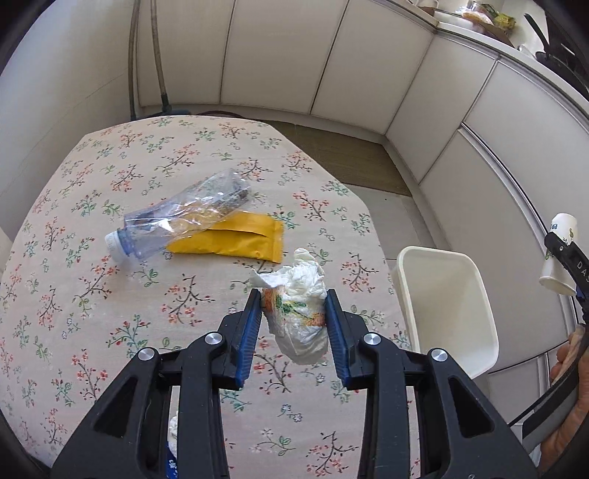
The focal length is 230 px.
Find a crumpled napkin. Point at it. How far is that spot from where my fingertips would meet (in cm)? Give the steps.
Where the fingertips would meet: at (293, 300), depth: about 13.1 cm
Crumpled napkin: at (298, 313), depth: about 10.3 cm
Forward = object depth - fingertip depth = 10.3 - 13.1 = -2.8 cm
Right of the fingertips: about 0.2 cm
Down from the fingertips: about -0.1 cm
Straight-line distance = sqrt(forward^2 + right^2 + down^2) = sqrt((-2.8)^2 + 0.2^2 + (-0.1)^2) = 2.8 cm
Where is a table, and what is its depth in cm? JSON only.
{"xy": [122, 295], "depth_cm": 18.5}
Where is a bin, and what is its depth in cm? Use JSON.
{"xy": [441, 305], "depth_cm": 40.7}
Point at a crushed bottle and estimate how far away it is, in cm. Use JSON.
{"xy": [180, 217], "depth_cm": 22.4}
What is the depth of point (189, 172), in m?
0.295
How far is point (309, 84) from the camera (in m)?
0.781
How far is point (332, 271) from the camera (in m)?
0.265
